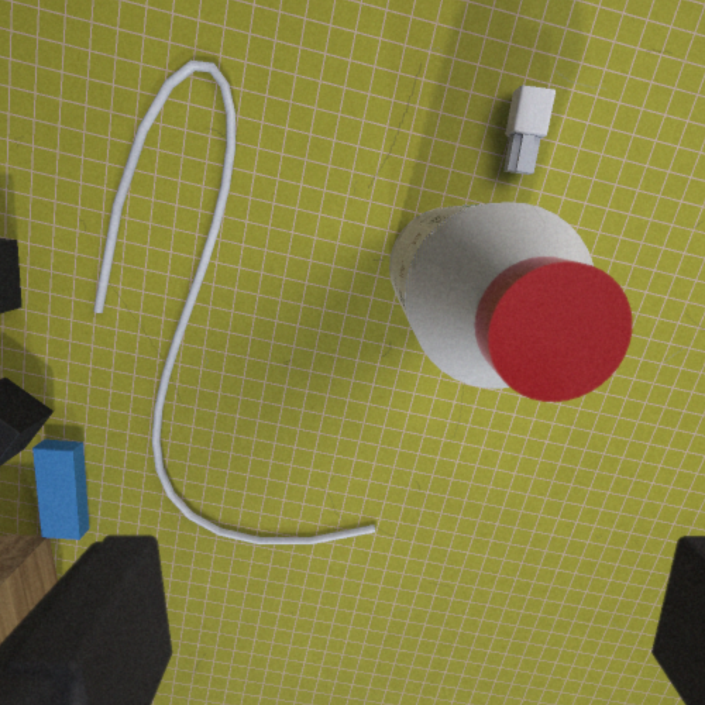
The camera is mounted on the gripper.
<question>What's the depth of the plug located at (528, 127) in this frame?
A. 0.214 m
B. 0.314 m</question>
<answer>A</answer>
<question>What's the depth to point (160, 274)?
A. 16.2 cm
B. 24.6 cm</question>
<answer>B</answer>
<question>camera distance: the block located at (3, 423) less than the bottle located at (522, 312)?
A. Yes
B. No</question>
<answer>B</answer>
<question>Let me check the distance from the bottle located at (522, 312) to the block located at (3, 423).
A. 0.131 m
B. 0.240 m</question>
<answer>B</answer>
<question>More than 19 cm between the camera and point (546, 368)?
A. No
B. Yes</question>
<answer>A</answer>
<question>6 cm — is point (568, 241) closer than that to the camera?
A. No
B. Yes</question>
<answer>A</answer>
